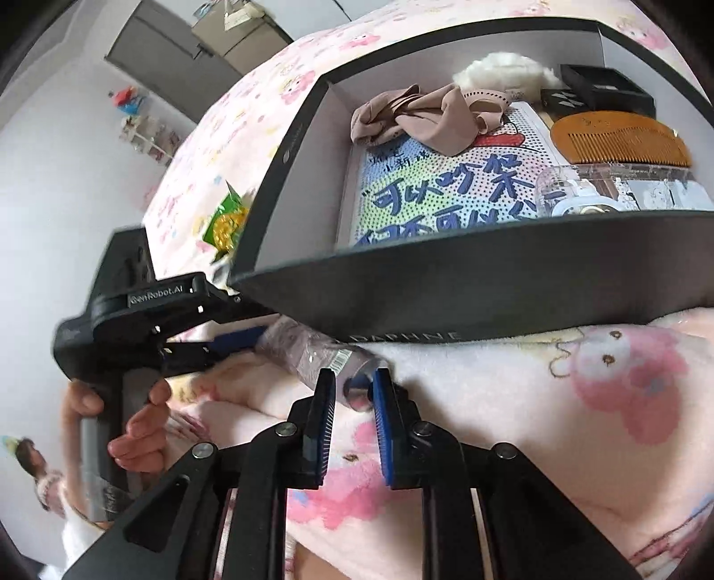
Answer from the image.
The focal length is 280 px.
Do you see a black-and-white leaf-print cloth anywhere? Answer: no
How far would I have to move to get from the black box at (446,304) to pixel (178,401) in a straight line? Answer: It's about 25.0 cm.
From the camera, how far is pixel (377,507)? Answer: Pixel (377,507) sits about 10.3 cm away.
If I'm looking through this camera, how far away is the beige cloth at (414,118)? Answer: Around 15.8 cm.
